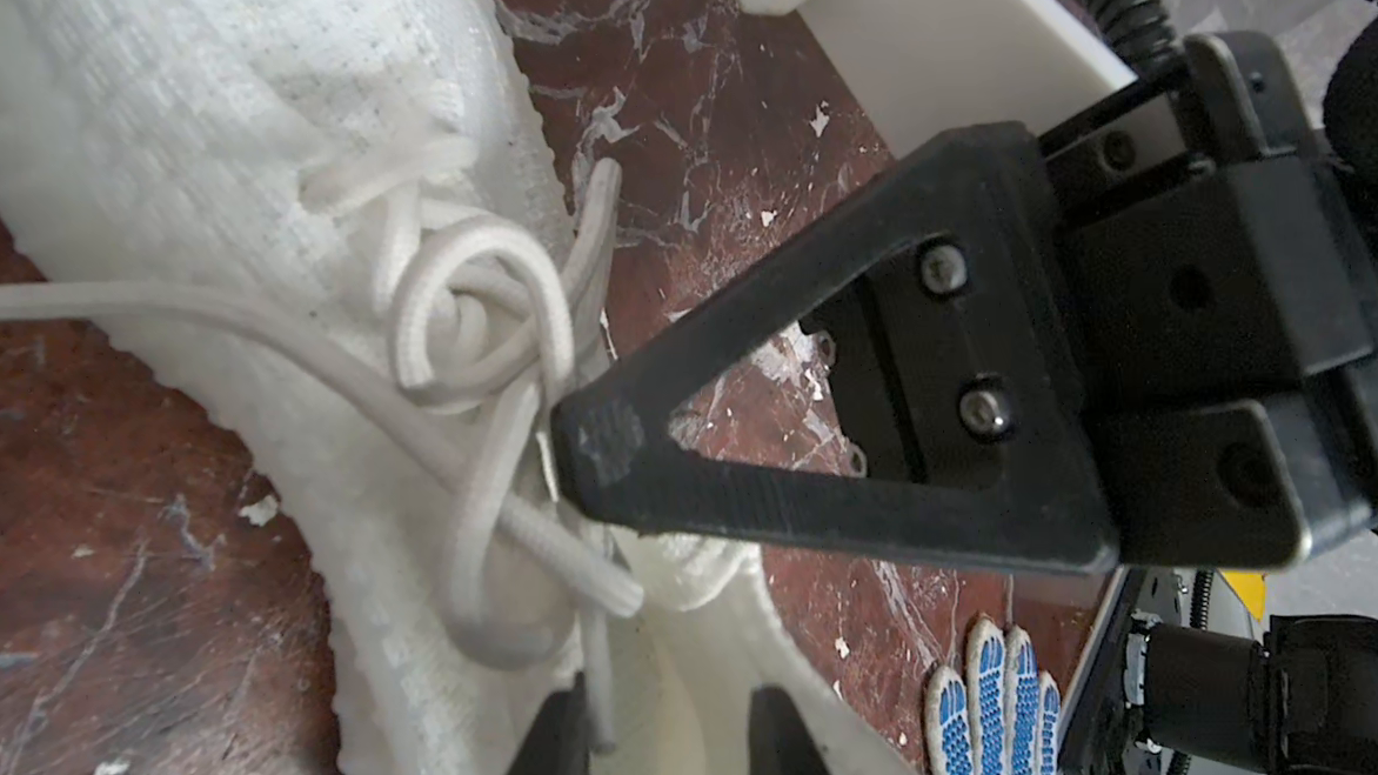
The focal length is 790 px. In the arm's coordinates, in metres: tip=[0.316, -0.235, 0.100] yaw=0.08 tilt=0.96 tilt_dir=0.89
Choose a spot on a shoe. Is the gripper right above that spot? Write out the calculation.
Shoe: at (229, 82)
Spot straight below the gripper: (454, 662)
Offset right in the image ≈ -0.040 m
Offset up in the image ≈ 0.079 m
Image right, in the arm's axes = (cos(yaw), sin(yaw)) = (cos(0.08), sin(0.08)) = (0.997, 0.080)
Image up, in the arm's axes = (-sin(yaw), cos(yaw)) = (-0.080, 0.997)
Move = offset right · image right + offset up · image up = -0.040 · (0.997, 0.080) + 0.079 · (-0.080, 0.997) = (-0.046, 0.076) m
New position = tip + move = (0.316, -0.235) + (-0.046, 0.076) = (0.270, -0.159) m
Length of the move = √((-0.046)² + 0.076²) = 0.089 m
Lined up (within 0.02 m)? 0.089 ≥ 0.02, so no
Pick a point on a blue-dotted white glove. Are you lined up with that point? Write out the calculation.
Blue-dotted white glove: at (990, 719)
Spot straight below the gripper: (454, 662)
Offset right in the image ≈ 0.284 m
Offset up in the image ≈ -0.081 m
Image right, in the arm's axes = (cos(yaw), sin(yaw)) = (cos(0.08), sin(0.08)) = (0.997, 0.080)
Image up, in the arm's axes = (-sin(yaw), cos(yaw)) = (-0.080, 0.997)
Move = offset right · image right + offset up · image up = 0.284 · (0.997, 0.080) + (-0.081) · (-0.080, 0.997) = (0.290, -0.058) m
New position = tip + move = (0.316, -0.235) + (0.290, -0.058) = (0.606, -0.293) m
Length of the move = √(0.290² + (-0.058)²) = 0.296 m
Lined up (within 0.02 m)? 0.296 ≥ 0.02, so no
